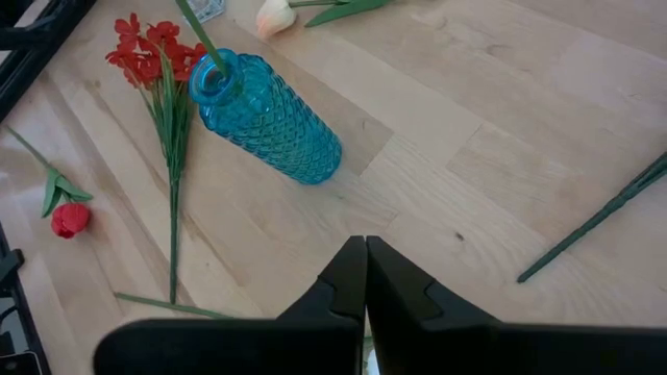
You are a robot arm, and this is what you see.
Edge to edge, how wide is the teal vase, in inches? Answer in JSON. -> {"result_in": 2.0}
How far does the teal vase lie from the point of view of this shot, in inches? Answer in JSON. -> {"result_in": 7.6}
